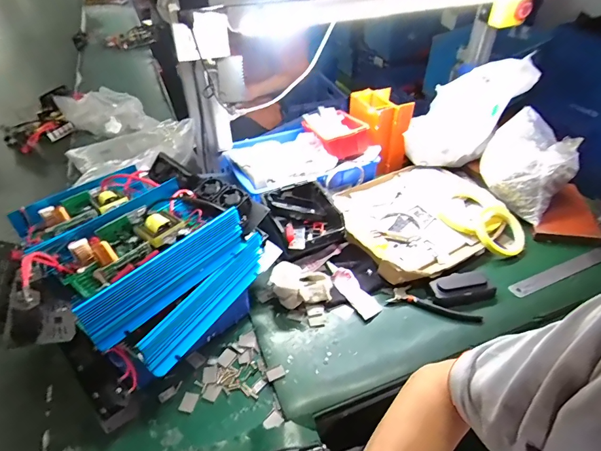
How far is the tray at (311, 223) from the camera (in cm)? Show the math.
Endpoints: (292, 185), (321, 248)
Actual size ≈ 13.0 cm
Size in pixels = √((321 − 292)² + (248 − 185)²) = 69 px
Focal length ≈ 380 px
Distance = focal length × actual size / size in pixels = 380 × 13.0 / 69 = 71.6 cm
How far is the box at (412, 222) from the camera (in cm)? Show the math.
Endpoints: (357, 246), (489, 193)
Actual size ≈ 27.5 cm
Size in pixels = √((489 − 357)² + (246 − 193)²) = 142 px
Distance = focal length × actual size / size in pixels = 380 × 27.5 / 142 = 73.6 cm
